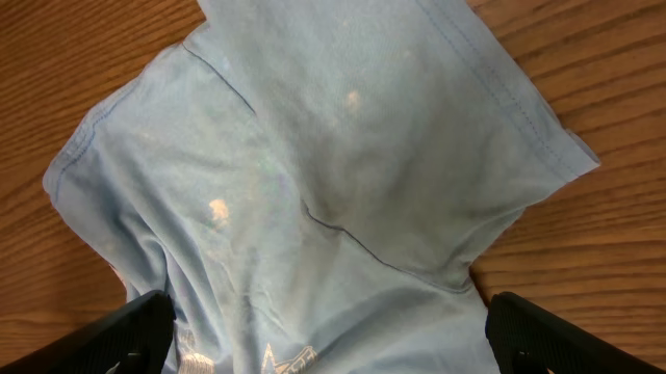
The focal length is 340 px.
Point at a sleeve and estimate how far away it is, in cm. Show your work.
Location: (416, 156)
Endpoints: (295, 176), (479, 21)
Size in the image = √((479 − 295)² + (176 − 21)²) = 241 px
True size ≈ 11.8 cm
Depth = focal length × true size / size in the image = 340 × 11.8 / 241 = 16.6 cm
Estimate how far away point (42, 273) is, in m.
0.280
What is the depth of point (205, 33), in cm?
18.2
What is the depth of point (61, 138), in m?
0.232
